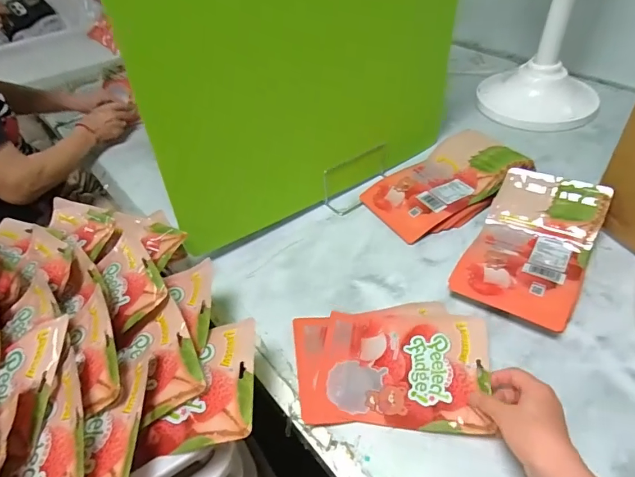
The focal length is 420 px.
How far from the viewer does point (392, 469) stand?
483mm

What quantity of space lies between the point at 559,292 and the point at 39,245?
0.743 metres

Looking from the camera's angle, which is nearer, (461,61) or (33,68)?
(461,61)

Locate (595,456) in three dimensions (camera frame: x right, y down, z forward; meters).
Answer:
(0.319, 0.249, 0.486)

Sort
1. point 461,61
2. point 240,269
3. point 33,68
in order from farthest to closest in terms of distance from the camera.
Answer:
point 33,68 → point 461,61 → point 240,269

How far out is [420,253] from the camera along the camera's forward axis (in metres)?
0.723

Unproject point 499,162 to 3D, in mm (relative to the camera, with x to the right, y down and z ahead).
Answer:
(333, -138, 777)

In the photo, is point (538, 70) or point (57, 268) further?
point (538, 70)

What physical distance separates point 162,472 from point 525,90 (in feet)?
3.463

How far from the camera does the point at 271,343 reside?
615 mm

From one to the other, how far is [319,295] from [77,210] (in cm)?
43.3

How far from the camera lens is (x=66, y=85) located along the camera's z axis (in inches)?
51.96

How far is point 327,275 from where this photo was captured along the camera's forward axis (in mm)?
706

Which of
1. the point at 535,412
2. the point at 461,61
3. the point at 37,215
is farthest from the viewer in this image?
the point at 461,61

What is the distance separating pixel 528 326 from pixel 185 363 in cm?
46.3

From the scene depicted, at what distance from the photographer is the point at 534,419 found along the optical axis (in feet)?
1.387

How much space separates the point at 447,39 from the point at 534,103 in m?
0.331

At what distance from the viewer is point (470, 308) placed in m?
0.638

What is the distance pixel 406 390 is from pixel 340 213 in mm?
368

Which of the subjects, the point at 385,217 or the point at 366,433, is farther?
the point at 385,217

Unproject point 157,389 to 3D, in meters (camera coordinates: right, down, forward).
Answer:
(-0.169, 0.160, 0.450)

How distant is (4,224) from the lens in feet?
2.335

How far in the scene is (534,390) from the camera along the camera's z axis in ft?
1.485
